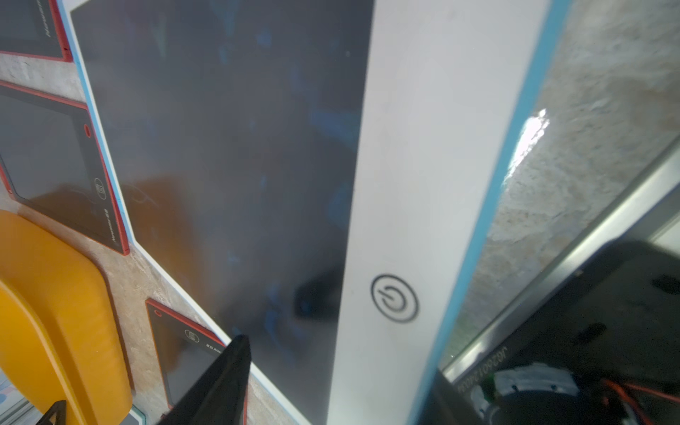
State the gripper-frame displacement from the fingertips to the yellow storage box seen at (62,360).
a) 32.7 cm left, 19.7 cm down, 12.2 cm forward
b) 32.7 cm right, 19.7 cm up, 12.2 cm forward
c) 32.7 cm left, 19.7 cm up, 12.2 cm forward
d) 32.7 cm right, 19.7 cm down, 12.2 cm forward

a)

